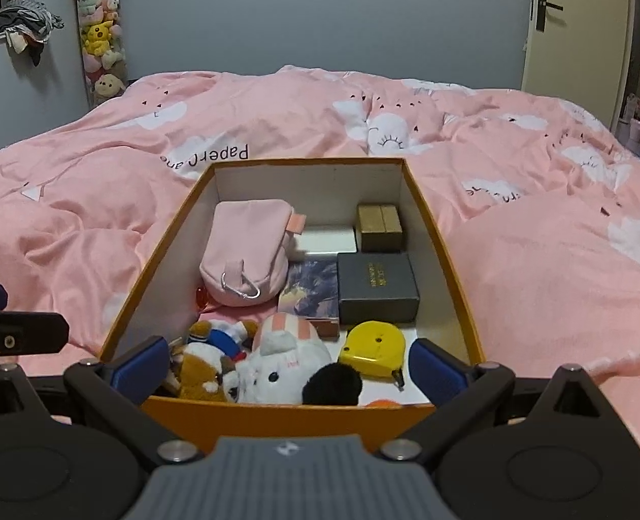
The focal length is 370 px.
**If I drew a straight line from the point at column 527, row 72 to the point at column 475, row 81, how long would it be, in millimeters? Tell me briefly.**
Best guess: 323 mm.

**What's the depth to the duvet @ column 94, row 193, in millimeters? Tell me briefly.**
Roughly 464 mm from the viewpoint.

